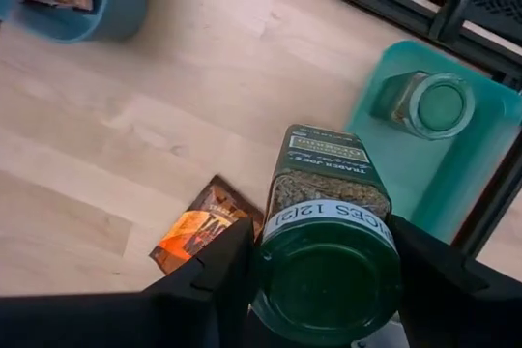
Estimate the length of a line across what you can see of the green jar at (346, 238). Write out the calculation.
Actual size ≈ 3.6 cm
Edge pixels: (263, 230), (395, 244)
Size in pixels = √((395 − 263)² + (244 − 230)²) = 133 px
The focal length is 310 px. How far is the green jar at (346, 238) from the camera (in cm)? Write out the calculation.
Distance from the camera = focal length × actual size ÷ size in pixels = 310 × 3.6 ÷ 133 = 8.4 cm
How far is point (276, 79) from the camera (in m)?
0.310
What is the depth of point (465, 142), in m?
0.304
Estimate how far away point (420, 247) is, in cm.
8.0
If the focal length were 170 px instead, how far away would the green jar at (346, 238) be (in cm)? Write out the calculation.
Distance from the camera = focal length × actual size ÷ size in pixels = 170 × 3.6 ÷ 133 = 4.6 cm
